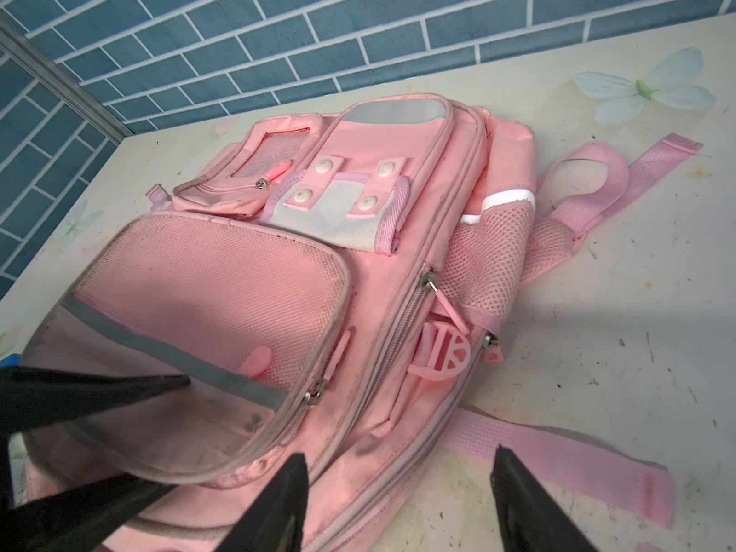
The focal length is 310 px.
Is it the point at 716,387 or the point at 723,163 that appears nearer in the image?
the point at 716,387

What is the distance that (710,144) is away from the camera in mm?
234

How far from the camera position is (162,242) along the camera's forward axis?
0.794 feet

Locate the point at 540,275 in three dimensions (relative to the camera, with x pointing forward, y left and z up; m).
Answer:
(0.237, -0.138, 0.000)

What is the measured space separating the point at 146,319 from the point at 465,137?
25.1 centimetres

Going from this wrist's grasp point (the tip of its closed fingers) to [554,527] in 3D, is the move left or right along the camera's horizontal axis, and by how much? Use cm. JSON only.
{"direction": "right", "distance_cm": 3.1}

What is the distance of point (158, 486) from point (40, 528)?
3.4 cm

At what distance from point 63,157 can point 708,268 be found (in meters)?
0.985

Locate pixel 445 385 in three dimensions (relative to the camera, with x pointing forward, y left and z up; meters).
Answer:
(0.163, -0.042, -0.055)

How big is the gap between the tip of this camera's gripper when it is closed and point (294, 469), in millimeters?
30

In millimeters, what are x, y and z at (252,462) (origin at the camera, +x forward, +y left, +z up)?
(142, 52, -78)

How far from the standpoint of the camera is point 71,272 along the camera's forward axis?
20.79 inches

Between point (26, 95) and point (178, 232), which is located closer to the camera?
point (178, 232)

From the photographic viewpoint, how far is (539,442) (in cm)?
18.6

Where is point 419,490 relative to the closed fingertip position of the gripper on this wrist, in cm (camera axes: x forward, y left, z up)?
(10.7, -2.6, -7.9)

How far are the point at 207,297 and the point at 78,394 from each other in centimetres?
8.8

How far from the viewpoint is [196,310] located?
0.204 m

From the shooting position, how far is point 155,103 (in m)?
0.651

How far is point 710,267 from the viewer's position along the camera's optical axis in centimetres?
19.4

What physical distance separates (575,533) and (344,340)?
126 millimetres

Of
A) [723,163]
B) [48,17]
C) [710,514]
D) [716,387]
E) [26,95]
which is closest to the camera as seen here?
[710,514]

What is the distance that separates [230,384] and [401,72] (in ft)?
1.493

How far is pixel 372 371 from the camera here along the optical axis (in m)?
0.162

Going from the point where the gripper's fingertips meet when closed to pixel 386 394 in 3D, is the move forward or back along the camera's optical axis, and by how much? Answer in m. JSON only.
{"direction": "forward", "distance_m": 0.068}

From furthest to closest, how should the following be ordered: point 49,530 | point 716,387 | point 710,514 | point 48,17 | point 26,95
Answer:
1. point 26,95
2. point 48,17
3. point 716,387
4. point 710,514
5. point 49,530

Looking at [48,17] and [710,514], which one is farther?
[48,17]

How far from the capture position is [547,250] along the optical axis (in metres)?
0.237
